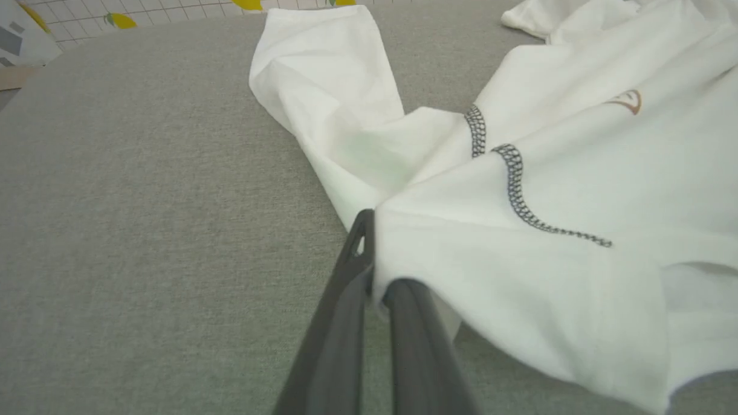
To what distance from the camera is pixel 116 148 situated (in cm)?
20.3

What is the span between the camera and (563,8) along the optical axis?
0.257 meters

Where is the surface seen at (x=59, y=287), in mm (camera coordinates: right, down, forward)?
(-168, 44, 150)

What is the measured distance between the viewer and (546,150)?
0.148 metres

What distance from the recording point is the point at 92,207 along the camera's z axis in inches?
6.95

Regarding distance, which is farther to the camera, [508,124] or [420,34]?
[420,34]

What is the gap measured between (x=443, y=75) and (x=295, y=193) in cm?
14.8

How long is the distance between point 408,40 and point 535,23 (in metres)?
0.114

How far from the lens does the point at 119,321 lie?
139mm

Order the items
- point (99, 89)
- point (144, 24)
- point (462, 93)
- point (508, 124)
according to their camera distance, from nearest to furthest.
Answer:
point (508, 124)
point (462, 93)
point (99, 89)
point (144, 24)

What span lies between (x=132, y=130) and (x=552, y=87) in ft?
0.984

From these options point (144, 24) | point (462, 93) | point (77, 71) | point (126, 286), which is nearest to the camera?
point (126, 286)

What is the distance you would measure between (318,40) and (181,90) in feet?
0.403

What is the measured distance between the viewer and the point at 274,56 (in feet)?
0.788

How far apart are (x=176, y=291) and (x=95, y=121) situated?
184 mm

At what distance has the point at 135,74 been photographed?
0.256 metres

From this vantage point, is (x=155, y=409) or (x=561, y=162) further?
(x=561, y=162)

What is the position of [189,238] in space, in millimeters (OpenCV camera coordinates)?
(-98, 17, 159)

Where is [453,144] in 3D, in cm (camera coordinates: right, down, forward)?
(4.6, -3.5, 16.2)

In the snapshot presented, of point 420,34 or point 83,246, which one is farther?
point 420,34

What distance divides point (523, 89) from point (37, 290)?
0.307 metres

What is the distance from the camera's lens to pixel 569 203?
155mm

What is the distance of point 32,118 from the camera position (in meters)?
0.237
